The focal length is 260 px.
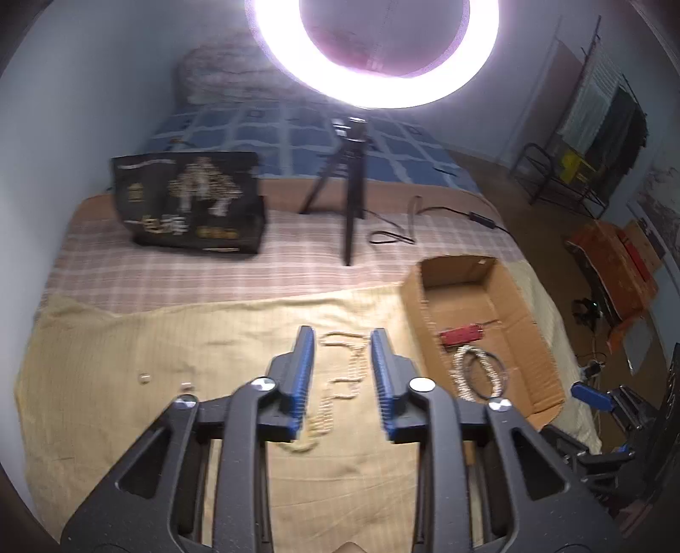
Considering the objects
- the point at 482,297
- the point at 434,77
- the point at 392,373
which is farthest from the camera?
the point at 482,297

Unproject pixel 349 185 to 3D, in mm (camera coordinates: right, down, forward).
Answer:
(12, -107, 330)

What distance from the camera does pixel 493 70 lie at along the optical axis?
1.162 metres

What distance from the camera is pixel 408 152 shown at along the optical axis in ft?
2.372

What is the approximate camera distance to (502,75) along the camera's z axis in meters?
1.177

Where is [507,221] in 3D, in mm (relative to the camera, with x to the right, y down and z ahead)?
(925, -260, 1229)

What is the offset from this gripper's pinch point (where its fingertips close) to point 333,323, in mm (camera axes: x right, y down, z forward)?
(-9, 32, 182)

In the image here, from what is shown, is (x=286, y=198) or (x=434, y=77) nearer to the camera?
(x=434, y=77)

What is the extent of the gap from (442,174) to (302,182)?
1.363ft

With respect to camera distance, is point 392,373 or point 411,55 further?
point 411,55

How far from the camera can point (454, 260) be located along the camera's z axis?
34.3cm

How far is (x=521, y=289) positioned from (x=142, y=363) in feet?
1.989

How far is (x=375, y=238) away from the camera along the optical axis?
1.395 feet

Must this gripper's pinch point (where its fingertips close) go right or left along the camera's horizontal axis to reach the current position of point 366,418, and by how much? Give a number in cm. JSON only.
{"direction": "right", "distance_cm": 2.8}

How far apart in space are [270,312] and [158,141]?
680 mm

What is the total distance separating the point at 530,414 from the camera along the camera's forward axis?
0.258 meters

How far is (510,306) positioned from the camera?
0.334 m

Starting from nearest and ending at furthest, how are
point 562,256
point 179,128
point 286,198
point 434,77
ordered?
point 434,77 → point 286,198 → point 179,128 → point 562,256

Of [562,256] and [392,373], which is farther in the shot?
[562,256]

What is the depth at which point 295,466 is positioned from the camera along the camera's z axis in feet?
0.671

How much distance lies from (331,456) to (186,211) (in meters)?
0.336

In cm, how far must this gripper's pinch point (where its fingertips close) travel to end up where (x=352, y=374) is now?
17.1

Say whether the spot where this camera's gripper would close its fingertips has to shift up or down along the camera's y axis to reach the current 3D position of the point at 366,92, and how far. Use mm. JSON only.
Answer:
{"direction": "up", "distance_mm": 224}

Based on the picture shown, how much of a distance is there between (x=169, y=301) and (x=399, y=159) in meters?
0.643

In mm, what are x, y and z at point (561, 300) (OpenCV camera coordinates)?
(1074, 154, 930)

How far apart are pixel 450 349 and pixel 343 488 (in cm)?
21.8

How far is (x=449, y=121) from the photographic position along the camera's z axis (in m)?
1.516
